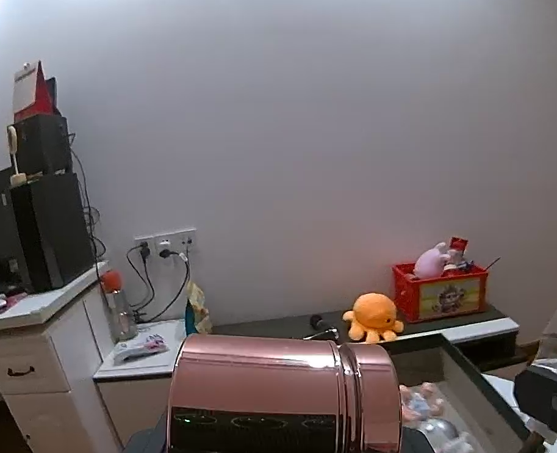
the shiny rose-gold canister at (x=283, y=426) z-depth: 7.0 centimetres
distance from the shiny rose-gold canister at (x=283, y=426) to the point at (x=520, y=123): 174.5 centimetres
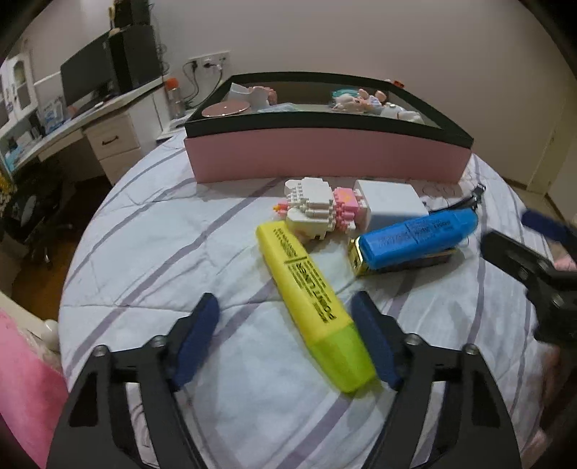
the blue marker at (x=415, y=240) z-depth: 11.0 centimetres
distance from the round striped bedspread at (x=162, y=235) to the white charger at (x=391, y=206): 16.2 centimetres
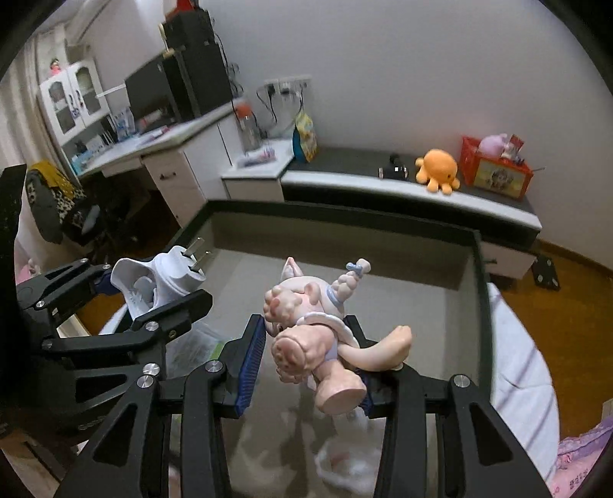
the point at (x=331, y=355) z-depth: 8.0 centimetres
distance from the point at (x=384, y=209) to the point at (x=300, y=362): 89.2 centimetres
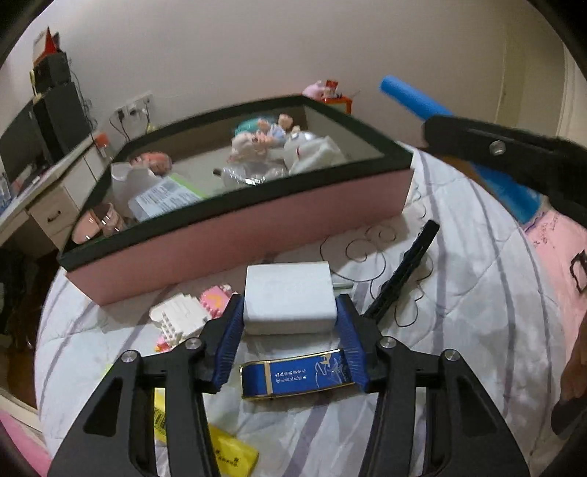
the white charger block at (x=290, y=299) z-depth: 11.0 centimetres
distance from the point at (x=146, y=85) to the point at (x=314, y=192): 127.7 centimetres
